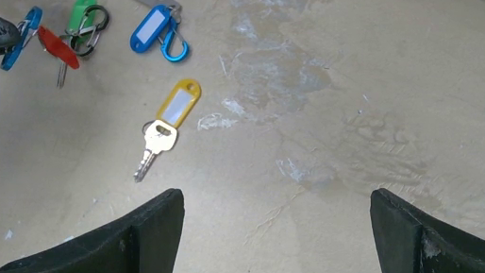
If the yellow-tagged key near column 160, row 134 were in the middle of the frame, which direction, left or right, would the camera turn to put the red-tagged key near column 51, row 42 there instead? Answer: left
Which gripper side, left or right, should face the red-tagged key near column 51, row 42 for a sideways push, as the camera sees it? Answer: left
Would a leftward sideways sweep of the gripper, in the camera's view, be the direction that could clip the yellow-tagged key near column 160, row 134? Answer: yes
